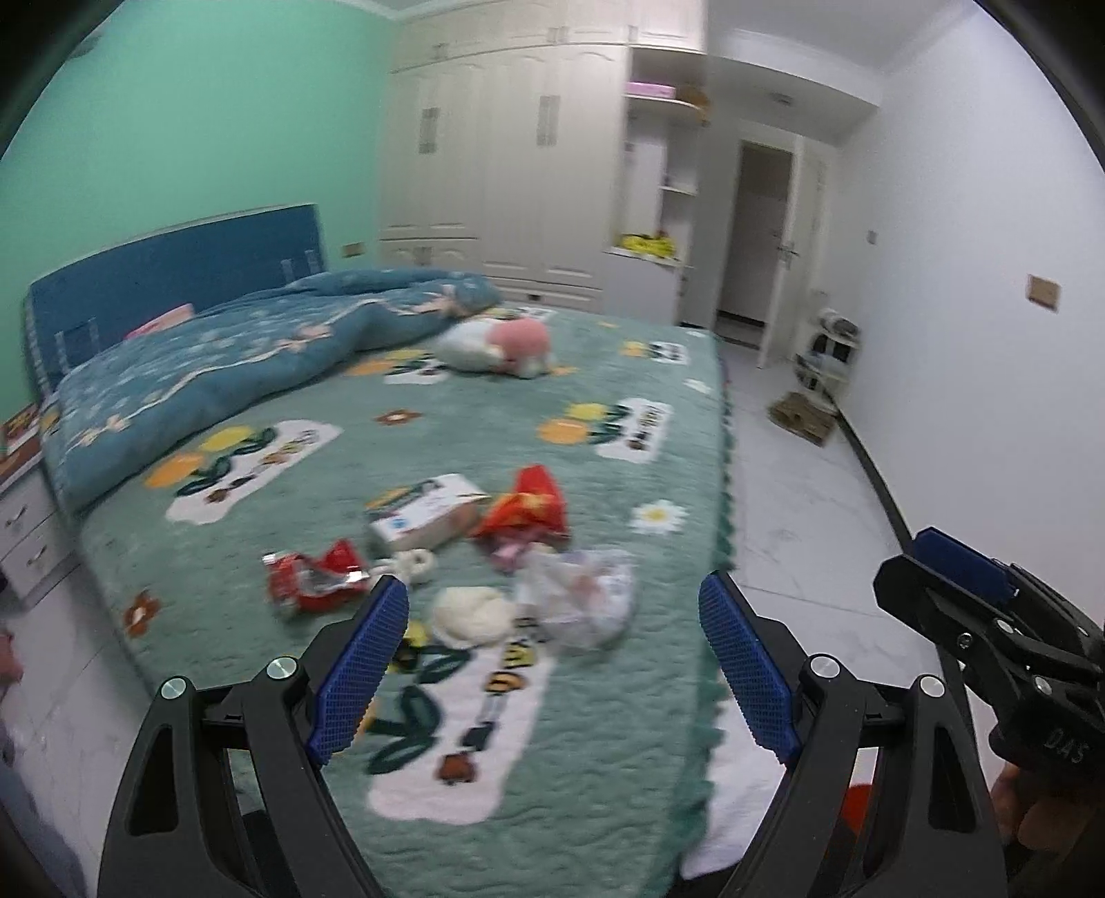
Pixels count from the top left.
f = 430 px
the green bed cover at (606, 726) distance to camera: 0.291 meters.
closer one (the small carton at (424, 511), the cream wad at (472, 610)): The cream wad.
the white cloth at (737, 809) vs the rumpled blue quilt at (228, 367) nearer: The white cloth.
the doorway at (754, 229) distance from the small carton at (424, 511): 4.852 meters.
depth of the red packet at (530, 511): 0.449 meters.
